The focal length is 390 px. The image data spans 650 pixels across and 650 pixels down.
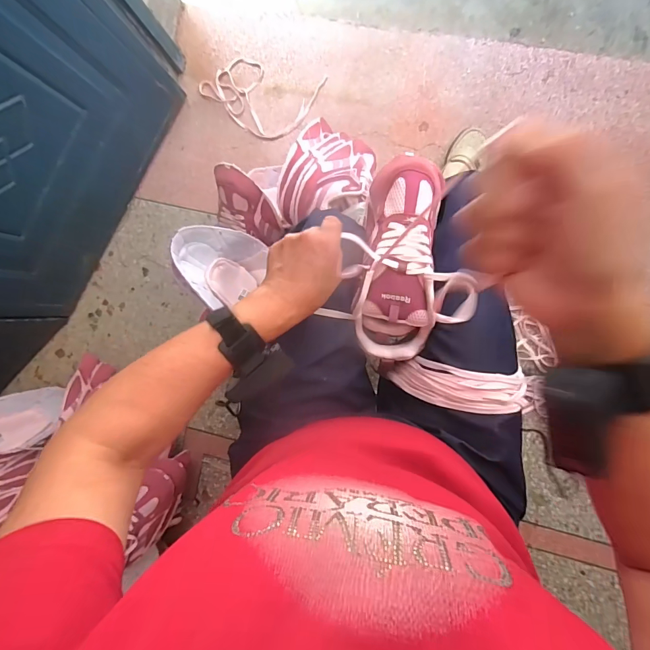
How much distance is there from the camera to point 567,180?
18.8 cm

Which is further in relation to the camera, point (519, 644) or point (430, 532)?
point (430, 532)

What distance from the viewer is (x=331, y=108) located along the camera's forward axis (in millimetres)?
945

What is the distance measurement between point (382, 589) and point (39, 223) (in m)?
0.923

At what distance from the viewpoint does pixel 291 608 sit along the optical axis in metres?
0.185

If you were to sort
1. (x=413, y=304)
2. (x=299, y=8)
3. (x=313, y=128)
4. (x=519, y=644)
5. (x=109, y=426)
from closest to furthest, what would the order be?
(x=519, y=644)
(x=109, y=426)
(x=413, y=304)
(x=313, y=128)
(x=299, y=8)

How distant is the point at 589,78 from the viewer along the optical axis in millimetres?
910

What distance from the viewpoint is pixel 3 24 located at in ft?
1.941

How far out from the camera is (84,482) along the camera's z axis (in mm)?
263

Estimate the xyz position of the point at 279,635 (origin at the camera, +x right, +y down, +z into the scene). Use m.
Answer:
(-0.021, 0.141, 0.177)

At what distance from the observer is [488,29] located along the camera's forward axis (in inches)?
37.35

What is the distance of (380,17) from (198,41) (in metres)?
0.472

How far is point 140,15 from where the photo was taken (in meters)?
0.839

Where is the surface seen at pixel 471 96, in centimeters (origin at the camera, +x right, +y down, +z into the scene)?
(34.7, -54.4, 92.5)

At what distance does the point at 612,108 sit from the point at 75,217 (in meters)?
1.249

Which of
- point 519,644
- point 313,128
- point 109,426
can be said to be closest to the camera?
point 519,644

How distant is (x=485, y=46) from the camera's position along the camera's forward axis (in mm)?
925

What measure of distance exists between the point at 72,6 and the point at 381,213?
0.672 m

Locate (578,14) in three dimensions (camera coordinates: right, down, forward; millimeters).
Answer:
(616, -755, 945)

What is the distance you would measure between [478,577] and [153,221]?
3.376ft

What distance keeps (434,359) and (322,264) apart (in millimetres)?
205

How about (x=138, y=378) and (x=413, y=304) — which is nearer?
(x=138, y=378)

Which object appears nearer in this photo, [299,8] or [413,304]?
[413,304]
